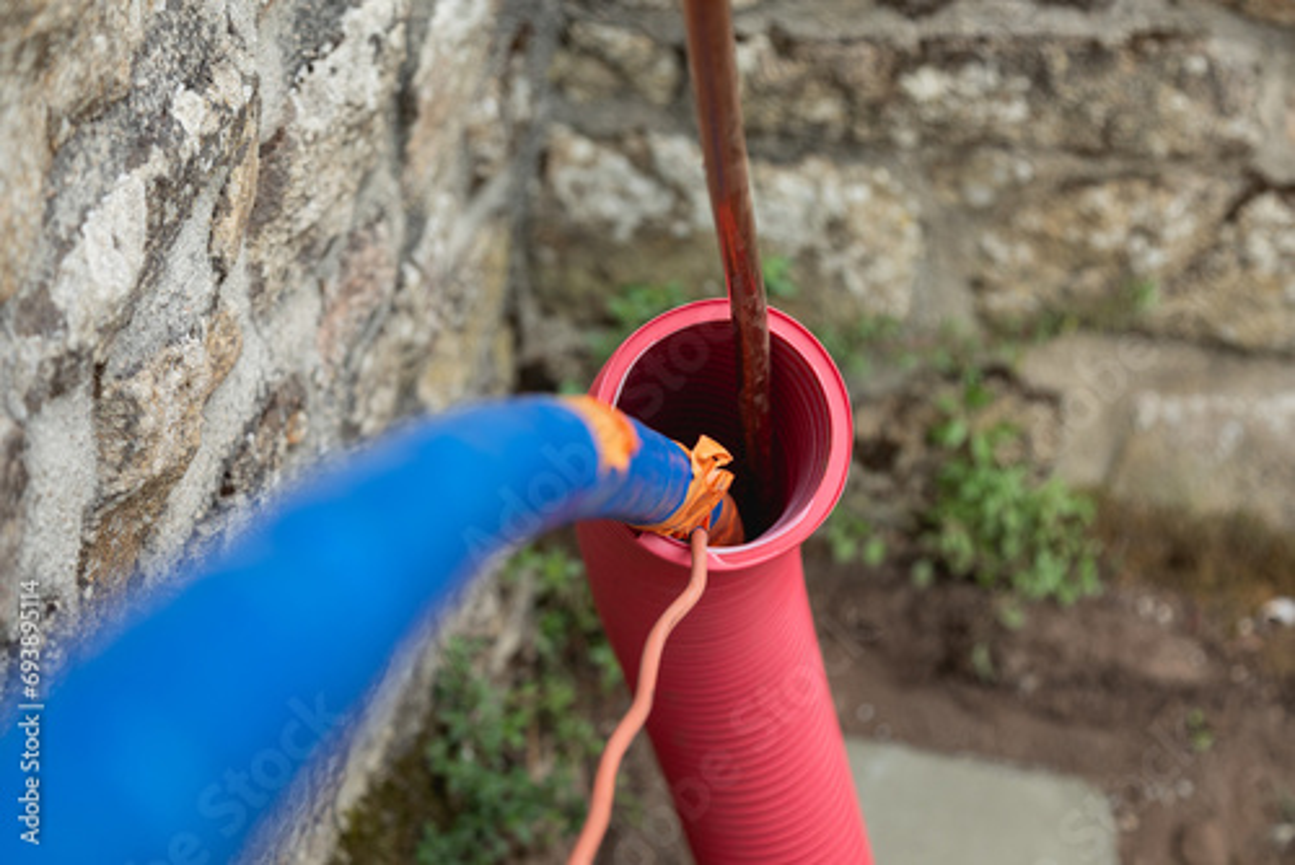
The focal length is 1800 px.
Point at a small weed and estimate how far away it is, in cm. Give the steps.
Location: (1006, 514)
Edge pixels: (933, 426), (1073, 599)
Size in the image = √((1073 - 933)² + (599 - 426)²) = 223 px
Actual size ≈ 19.3 cm
Depth = focal length · actual size / size in the image = 1800 · 19.3 / 223 = 155.8 cm
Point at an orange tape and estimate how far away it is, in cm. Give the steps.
Location: (705, 498)
Edge pixels: (685, 539), (716, 441)
Size in the image = √((716 - 685)² + (539 - 441)²) = 103 px
Actual size ≈ 5.8 cm
Depth = focal length · actual size / size in the image = 1800 · 5.8 / 103 = 101.4 cm
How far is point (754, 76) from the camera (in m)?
1.375
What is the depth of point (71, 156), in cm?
89.4
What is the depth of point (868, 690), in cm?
155.7
